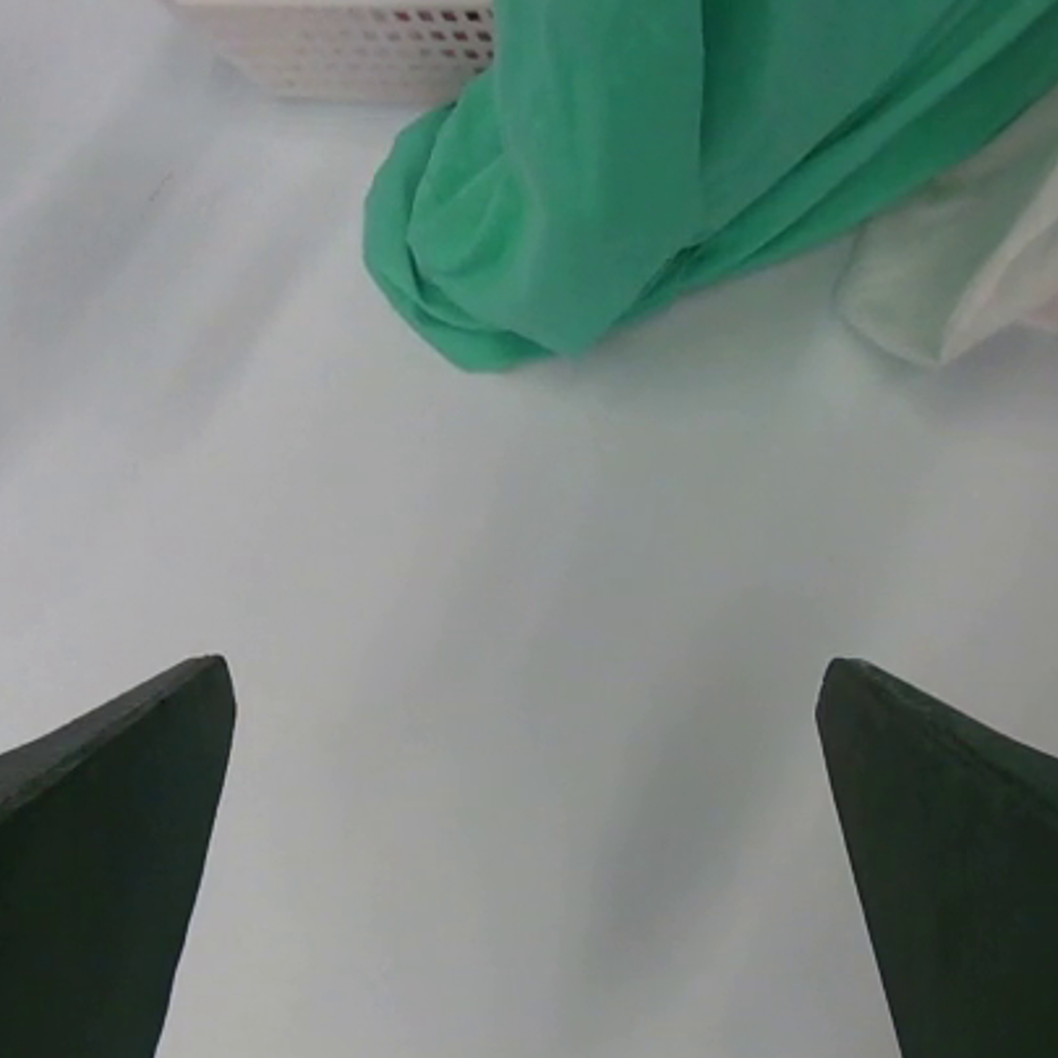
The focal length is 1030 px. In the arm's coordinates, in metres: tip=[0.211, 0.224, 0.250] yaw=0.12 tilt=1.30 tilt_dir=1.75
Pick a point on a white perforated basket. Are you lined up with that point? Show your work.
White perforated basket: at (367, 35)
Spot straight below the gripper: (683, 863)
Gap right in the image ≈ -0.104 m
Gap up in the image ≈ 0.335 m
Image right, in the arm's axes = (cos(yaw), sin(yaw)) = (cos(0.12), sin(0.12)) = (0.993, 0.120)
Image up, in the arm's axes = (-sin(yaw), cos(yaw)) = (-0.120, 0.993)
Move = gap right × image right + gap up × image up = -0.104 × (0.993, 0.120) + 0.335 × (-0.120, 0.993) = (-0.143, 0.320) m
Goal = tip + move = (0.211, 0.224) + (-0.143, 0.320) = (0.068, 0.544) m
Distance to move = √((-0.143)² + 0.320²) = 0.350 m
Lined up (within 0.02 m)? 0.350 ≥ 0.02, so no
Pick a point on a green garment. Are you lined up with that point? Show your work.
Green garment: at (651, 197)
Spot straight below the gripper: (683, 863)
Gap right in the image ≈ 0.017 m (measured in the arm's xy plane; from this camera angle, the point appears left of the landing spot)
Gap up in the image ≈ 0.158 m
Image right, in the arm's axes = (cos(yaw), sin(yaw)) = (cos(0.12), sin(0.12)) = (0.993, 0.120)
Image up, in the arm's axes = (-sin(yaw), cos(yaw)) = (-0.120, 0.993)
Move = gap right × image right + gap up × image up = 0.017 × (0.993, 0.120) + 0.158 × (-0.120, 0.993) = (-0.002, 0.159) m
Goal = tip + move = (0.211, 0.224) + (-0.002, 0.159) = (0.209, 0.383) m
Distance to move = √((-0.002)² + 0.159²) = 0.159 m
Lined up (within 0.02 m)? 0.159 ≥ 0.02, so no
